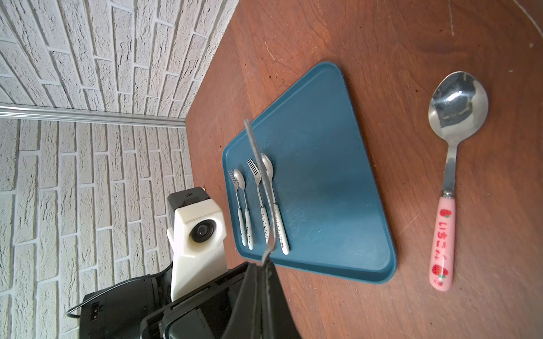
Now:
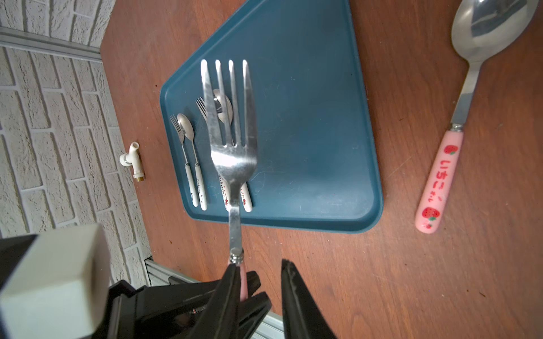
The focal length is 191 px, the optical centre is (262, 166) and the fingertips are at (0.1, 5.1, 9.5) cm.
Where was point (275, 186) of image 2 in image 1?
[307, 233]
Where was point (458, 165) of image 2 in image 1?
[457, 227]
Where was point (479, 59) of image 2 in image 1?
[455, 140]
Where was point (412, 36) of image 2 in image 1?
[401, 121]
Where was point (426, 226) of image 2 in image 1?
[438, 283]
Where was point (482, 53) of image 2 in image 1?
[457, 136]
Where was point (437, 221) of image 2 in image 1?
[448, 280]
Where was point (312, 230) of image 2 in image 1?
[340, 277]
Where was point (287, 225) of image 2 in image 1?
[319, 270]
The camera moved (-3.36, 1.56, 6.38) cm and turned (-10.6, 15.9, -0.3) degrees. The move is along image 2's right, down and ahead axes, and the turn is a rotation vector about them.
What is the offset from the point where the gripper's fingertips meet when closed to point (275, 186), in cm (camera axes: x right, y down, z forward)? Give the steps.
In image 1: (307, 233)
Lens distortion: small
With the camera's turn undone = (307, 233) rotated by (10.6, -15.9, 0.3) degrees = (252, 194)
Shift in x = 252 − 275 = -23 px
Pixels from centre = 252 − 262 = -10 px
Depth = (focal length × move right − pixels from centre × move ahead) ÷ shift = (191 × (-3.36) − (-10) × 6.38) ÷ (-23) = (-641.76 − (-63.8)) ÷ (-23) = -577.96 ÷ (-23) = 25.1 cm
Right of the camera ≈ 1.6 cm
Down from the camera ≈ 2.4 cm
From the fingertips = (right, down, depth) − fingertips = (1.6, 2.4, 25.1) − (0.1, 5.1, 9.5) = (1.5, -2.7, 15.6) cm
If I closed now, would that point be between the fingertips? no
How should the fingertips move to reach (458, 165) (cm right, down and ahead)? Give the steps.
In image 1: (457, 227)
Lens distortion: small
With the camera's turn undone = (457, 227) rotated by (10.6, -15.9, 0.3) degrees = (366, 183)
Shift in x = 366 − 458 = -92 px
Pixels from centre = 366 − 262 = 104 px
Depth = (focal length × move right − pixels from centre × move ahead) ÷ shift = (191 × (-3.36) − 104 × 6.38) ÷ (-92) = (-641.76 − 663.52) ÷ (-92) = -1305.28 ÷ (-92) = 14.2 cm
Right of the camera = (x − centre x) × depth ÷ focal length = (458 − 262) × 14.2 ÷ 191 = 14.6 cm
Down from the camera = (y − centre y) × depth ÷ focal length = (165 − 166) × 14.2 ÷ 191 = -0.1 cm
From the fingertips = (right, down, depth) − fingertips = (14.6, -0.1, 14.2) − (0.1, 5.1, 9.5) = (14.5, -5.2, 4.7) cm
If I closed now, would that point be between the fingertips? no
